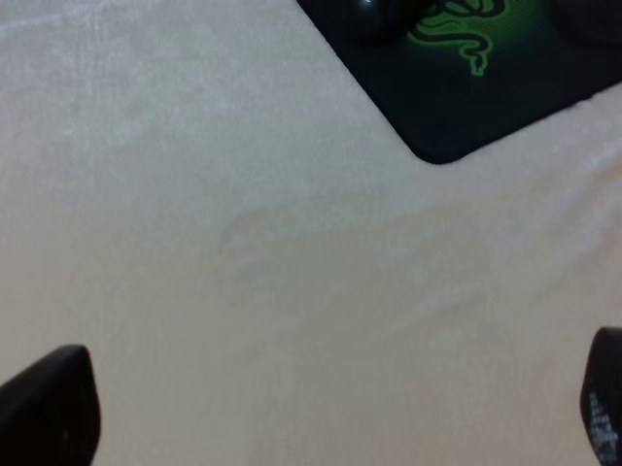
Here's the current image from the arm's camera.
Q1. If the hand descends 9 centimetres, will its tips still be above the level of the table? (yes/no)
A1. yes

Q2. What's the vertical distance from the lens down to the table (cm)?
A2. 34.0 centimetres

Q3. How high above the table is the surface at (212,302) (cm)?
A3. 0.0 centimetres

